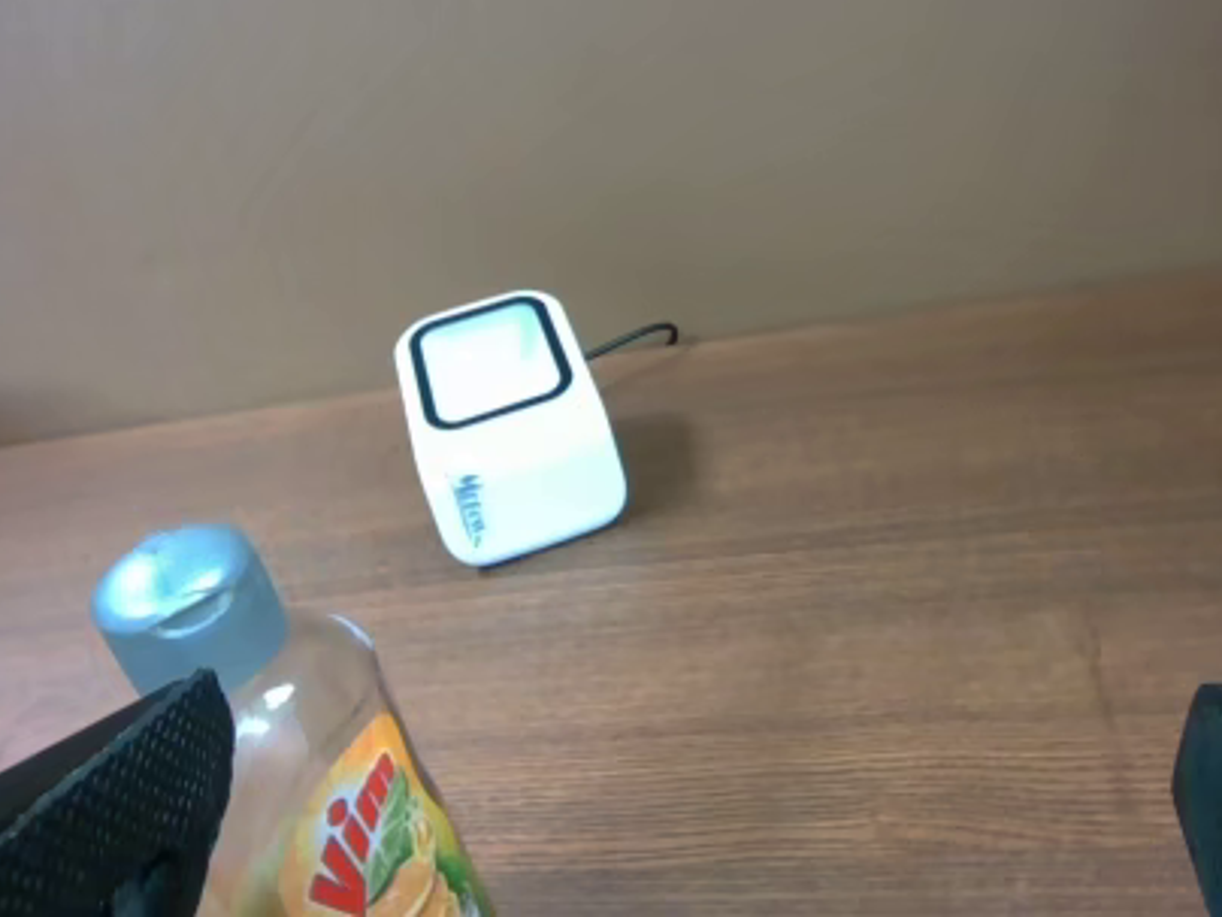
- I need the width of the scanner. I need it in centimeters.
- The scanner: about 9.0 centimetres.
- Report the point-to-point distance between the scanner seen at (512,428) and the bottle seen at (307,755). I need it in centimeters.
- approx 25.4 centimetres
- The scanner and the bottle: which is further from the camera?
- The scanner is the more distant one.
